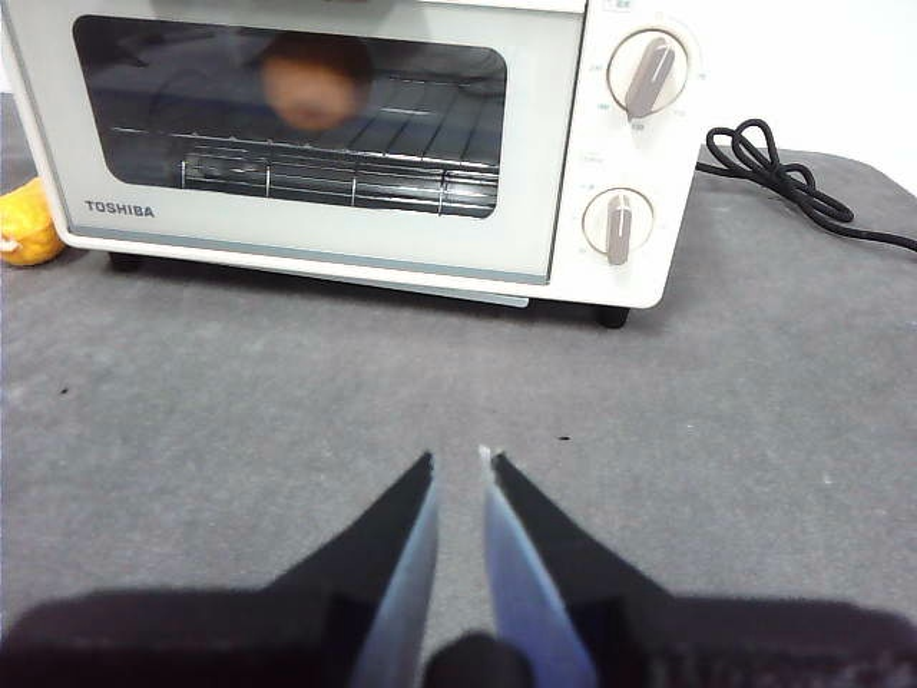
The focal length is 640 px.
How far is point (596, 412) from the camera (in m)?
0.337
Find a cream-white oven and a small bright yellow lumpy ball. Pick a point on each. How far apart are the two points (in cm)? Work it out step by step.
Cream-white oven: at (469, 149), depth ≈ 33.8 cm
Small bright yellow lumpy ball: at (30, 242), depth ≈ 40.4 cm
Gap in the image plane ≈ 27.6 cm
Depth gap = 40.4 - 33.8 = 6.6 cm
Distance = sqrt(gap in the image plane^2 + depth gap^2) = sqrt(27.6^2 + 6.6^2) = 28.4 cm
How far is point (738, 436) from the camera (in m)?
0.330
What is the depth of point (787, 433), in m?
0.334
